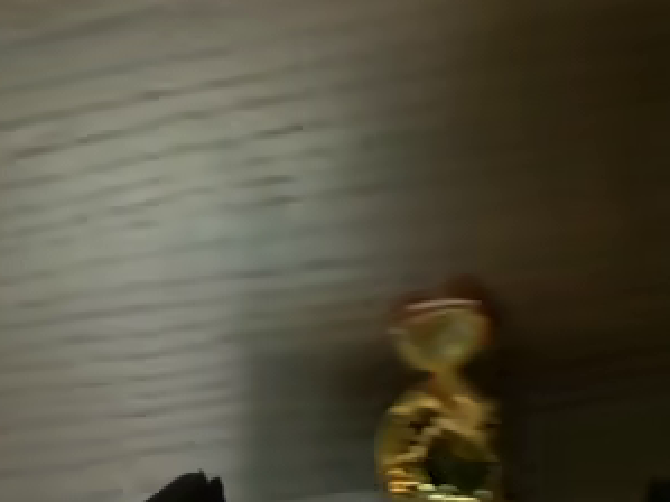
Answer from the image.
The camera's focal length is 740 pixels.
**Question:** Now determine: the loose gold candy located at (447, 458) or pixel (61, 373), which is farther from the camera?
**Answer:** pixel (61, 373)

**Question:** Distance from camera: which is greater, pixel (429, 429) or pixel (45, 182)?
**Answer:** pixel (45, 182)

**Question:** camera to pixel (25, 382) distance pls
(in mm) No need to be exact.
**Answer:** 138 mm

**Question:** How far away from the viewer does pixel (330, 308) sit (mm)? No need to be exact.
**Answer:** 130 mm

